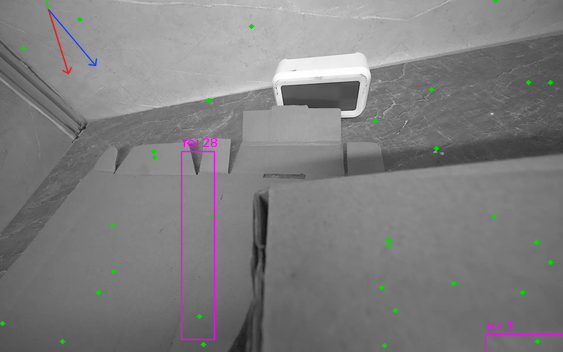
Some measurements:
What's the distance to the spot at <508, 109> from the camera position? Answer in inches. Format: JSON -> {"result_in": 10.8}
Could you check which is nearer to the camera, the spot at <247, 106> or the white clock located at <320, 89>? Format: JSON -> {"result": "white clock located at <320, 89>"}
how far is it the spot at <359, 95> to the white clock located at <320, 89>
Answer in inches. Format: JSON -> {"result_in": 2.2}
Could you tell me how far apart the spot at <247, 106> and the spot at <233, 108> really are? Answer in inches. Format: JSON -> {"result_in": 1.1}
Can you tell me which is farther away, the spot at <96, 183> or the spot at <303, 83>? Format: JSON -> {"result": "spot at <96, 183>"}
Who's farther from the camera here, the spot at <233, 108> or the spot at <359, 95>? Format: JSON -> {"result": "spot at <233, 108>"}
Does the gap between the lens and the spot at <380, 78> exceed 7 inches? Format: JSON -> {"result": true}
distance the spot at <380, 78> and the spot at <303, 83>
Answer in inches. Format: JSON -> {"result_in": 7.1}
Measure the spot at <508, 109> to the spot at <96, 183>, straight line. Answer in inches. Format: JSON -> {"result_in": 24.7}
